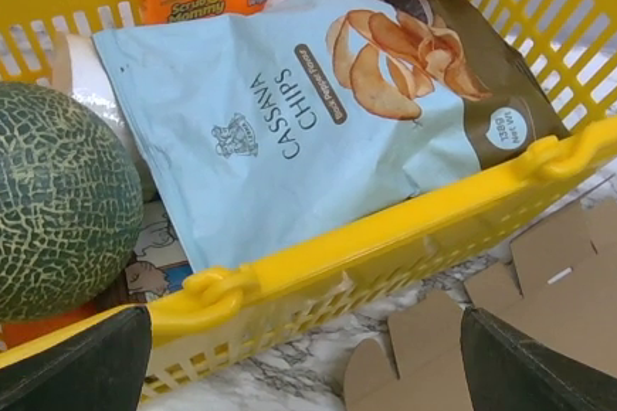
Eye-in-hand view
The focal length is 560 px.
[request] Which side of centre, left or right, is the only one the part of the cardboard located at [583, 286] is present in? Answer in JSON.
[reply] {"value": "right"}
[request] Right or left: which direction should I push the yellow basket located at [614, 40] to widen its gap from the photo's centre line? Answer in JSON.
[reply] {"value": "right"}
